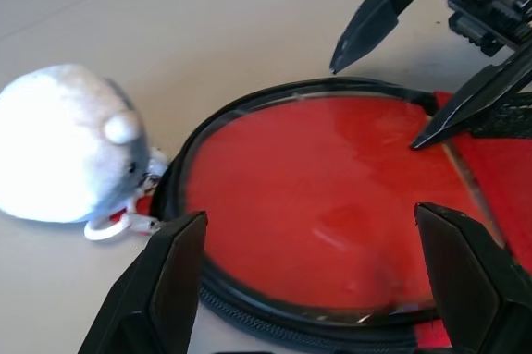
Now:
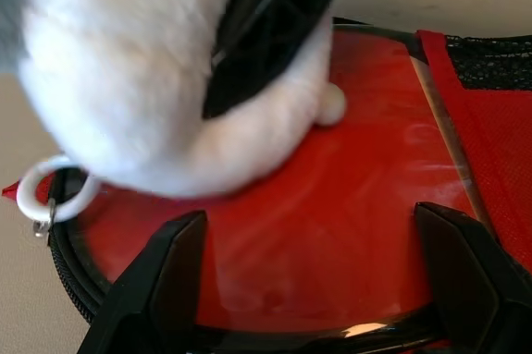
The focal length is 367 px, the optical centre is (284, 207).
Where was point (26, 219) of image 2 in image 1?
hidden
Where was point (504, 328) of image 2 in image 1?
on the gripper
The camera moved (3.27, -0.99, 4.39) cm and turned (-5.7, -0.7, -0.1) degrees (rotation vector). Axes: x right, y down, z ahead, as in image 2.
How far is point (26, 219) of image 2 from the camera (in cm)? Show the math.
In image 1: hidden, so can't triangulate
Depth by eye ≈ 13.6 cm
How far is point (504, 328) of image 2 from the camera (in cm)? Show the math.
In image 1: it moves with the camera, so can't triangulate
Depth by eye ≈ 7.6 cm
